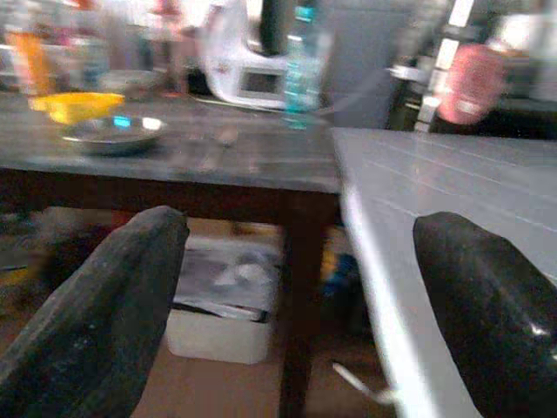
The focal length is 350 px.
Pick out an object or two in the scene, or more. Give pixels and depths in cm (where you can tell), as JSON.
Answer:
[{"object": "pale grey table", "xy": [453, 200], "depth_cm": 45.7}, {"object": "teal water bottle", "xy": [301, 61]}]

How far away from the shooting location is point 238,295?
92.0 cm

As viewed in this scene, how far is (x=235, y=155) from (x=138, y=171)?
0.491 feet

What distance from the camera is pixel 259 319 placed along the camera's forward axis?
918 mm

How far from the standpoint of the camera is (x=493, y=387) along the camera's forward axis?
0.216 ft

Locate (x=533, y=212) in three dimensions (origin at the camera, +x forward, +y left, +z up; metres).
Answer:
(0.437, -0.324, -0.009)

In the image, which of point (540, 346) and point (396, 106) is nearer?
point (540, 346)

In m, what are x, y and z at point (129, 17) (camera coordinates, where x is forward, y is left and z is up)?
(1.062, 0.446, 0.568)

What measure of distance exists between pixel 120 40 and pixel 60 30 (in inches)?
6.79

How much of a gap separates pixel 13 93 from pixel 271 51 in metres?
0.681

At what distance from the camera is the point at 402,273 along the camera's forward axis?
0.315m

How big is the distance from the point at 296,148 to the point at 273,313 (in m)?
0.510

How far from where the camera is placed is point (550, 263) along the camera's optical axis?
33.9 centimetres

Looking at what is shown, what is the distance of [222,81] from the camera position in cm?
86.2

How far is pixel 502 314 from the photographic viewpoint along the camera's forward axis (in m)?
0.063

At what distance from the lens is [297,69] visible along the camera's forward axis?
69.5 cm

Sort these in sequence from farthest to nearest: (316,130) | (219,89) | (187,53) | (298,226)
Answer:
(187,53), (219,89), (316,130), (298,226)

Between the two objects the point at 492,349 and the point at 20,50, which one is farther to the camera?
the point at 20,50
